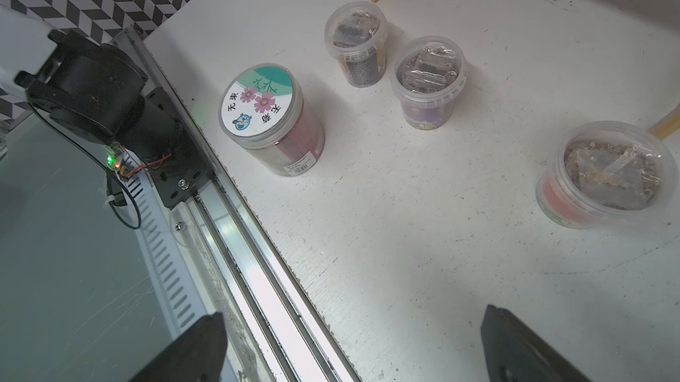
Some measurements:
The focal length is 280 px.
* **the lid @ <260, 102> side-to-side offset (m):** 0.07 to the left
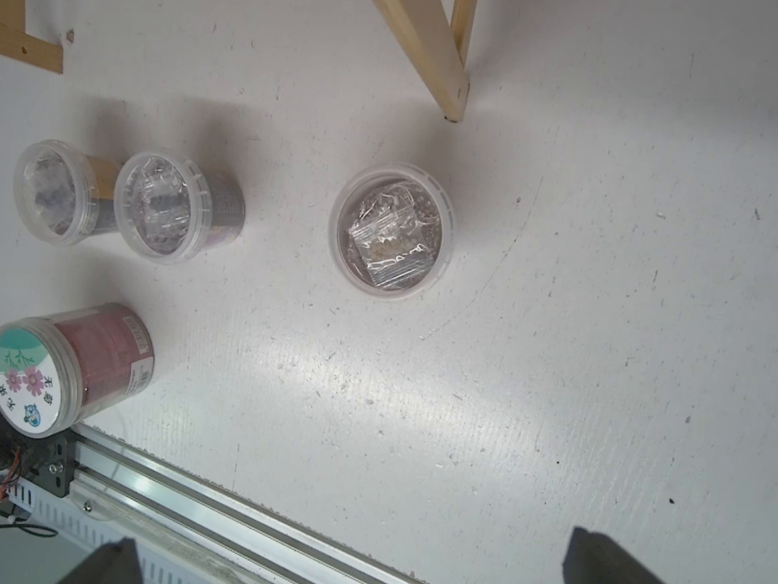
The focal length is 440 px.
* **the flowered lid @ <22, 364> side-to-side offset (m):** 0.22 to the left
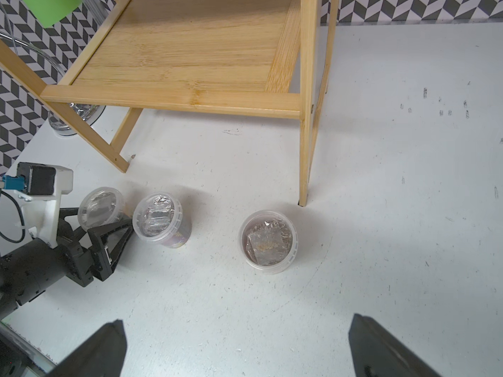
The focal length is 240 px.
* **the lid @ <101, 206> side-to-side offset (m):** 0.18 to the left
